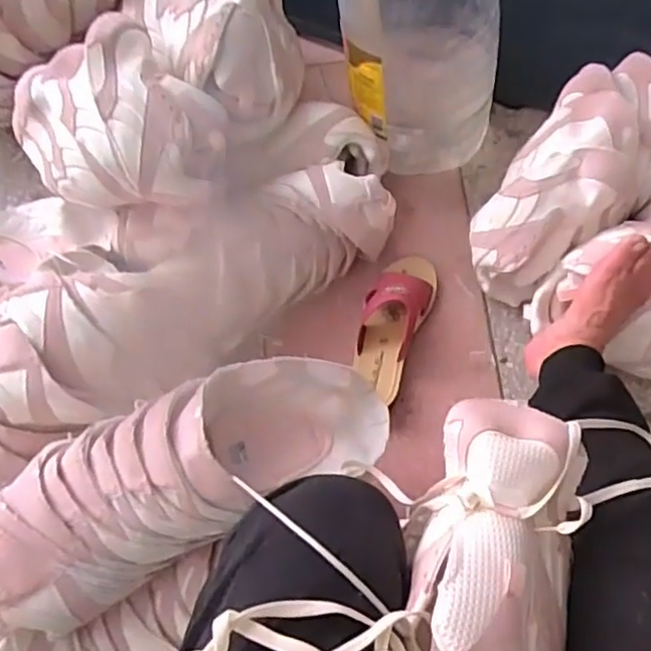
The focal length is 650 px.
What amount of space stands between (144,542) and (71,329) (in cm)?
25.2

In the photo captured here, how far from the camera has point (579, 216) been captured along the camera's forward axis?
0.753 meters

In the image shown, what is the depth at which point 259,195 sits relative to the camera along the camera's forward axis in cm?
81.1

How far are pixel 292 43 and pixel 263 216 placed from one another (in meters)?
0.237

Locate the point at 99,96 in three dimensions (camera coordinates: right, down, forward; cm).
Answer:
(-25.6, -26.2, 77.5)

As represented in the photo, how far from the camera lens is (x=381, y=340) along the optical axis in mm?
837

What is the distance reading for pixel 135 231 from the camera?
2.930 ft

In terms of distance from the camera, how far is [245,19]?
802 mm

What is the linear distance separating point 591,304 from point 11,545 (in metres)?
0.610

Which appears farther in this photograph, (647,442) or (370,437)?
(370,437)

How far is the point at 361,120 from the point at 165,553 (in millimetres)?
594

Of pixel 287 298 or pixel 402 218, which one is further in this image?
pixel 402 218

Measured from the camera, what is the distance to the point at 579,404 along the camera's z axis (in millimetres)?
619

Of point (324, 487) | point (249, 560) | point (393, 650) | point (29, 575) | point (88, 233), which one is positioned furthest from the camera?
point (88, 233)

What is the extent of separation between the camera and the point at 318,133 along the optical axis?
2.832 ft

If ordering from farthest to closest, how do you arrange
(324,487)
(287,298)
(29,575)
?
(287,298)
(29,575)
(324,487)

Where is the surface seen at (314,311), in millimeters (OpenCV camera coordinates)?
(-13, -19, 885)

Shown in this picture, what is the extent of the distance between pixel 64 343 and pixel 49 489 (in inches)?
7.08

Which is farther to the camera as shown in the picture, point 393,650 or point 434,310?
point 434,310

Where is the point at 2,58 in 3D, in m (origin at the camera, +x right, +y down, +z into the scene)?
(-0.451, -0.374, 0.968)

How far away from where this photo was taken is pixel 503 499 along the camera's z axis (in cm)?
42.4

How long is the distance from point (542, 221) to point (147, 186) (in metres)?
0.469

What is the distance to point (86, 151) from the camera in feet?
2.617
